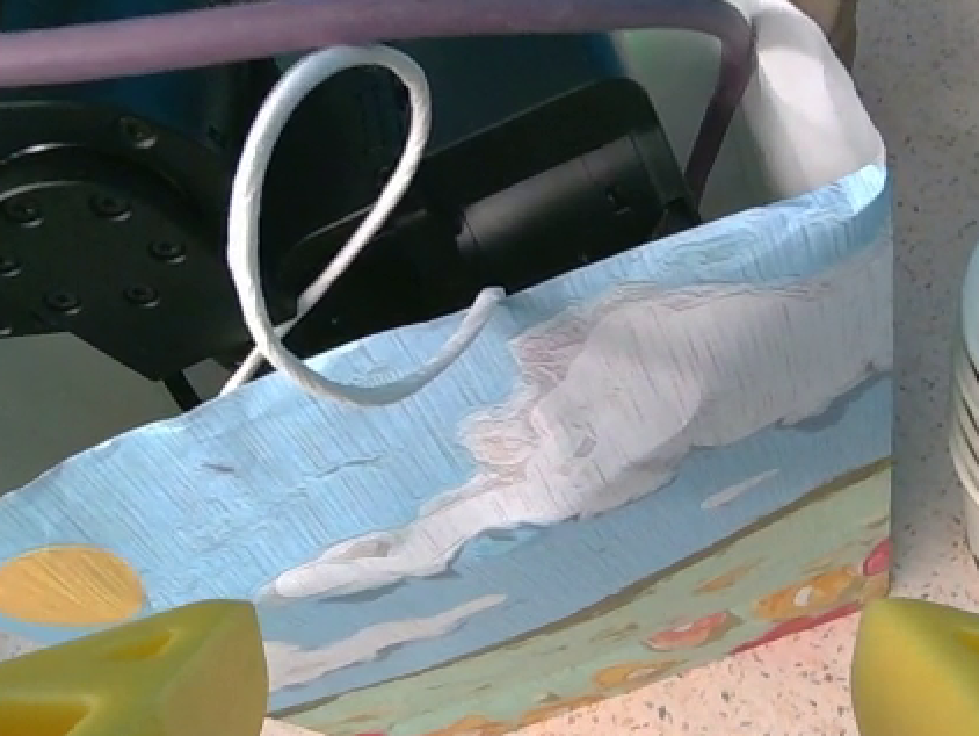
I need the approach-axis distance from the fingertips to the sky-printed paper bag seen at [564, 439].
~0.090 m
